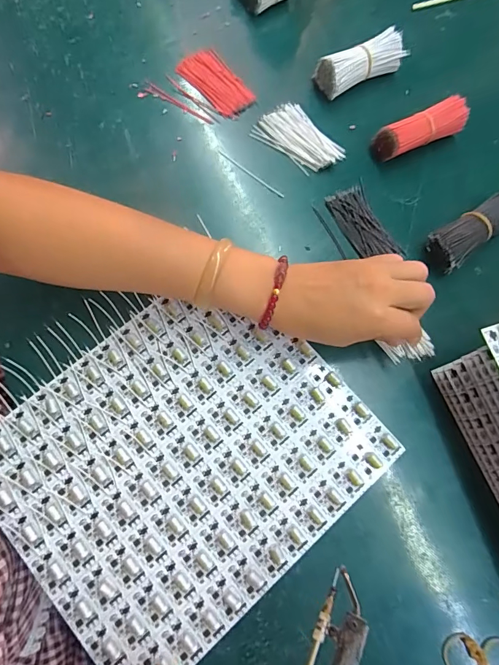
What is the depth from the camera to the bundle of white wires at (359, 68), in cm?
41.8
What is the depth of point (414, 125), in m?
0.387
